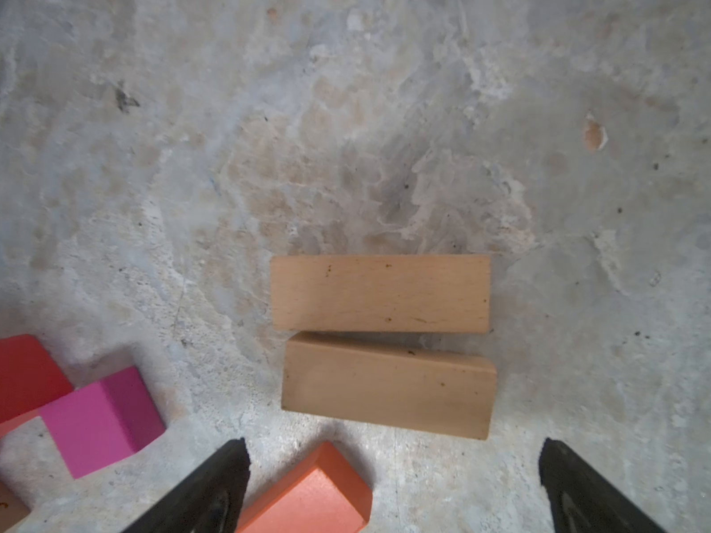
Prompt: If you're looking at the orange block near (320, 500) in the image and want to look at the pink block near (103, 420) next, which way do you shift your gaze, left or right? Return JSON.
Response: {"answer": "left"}

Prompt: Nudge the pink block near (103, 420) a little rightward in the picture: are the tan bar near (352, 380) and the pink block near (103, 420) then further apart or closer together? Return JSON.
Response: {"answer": "closer together"}

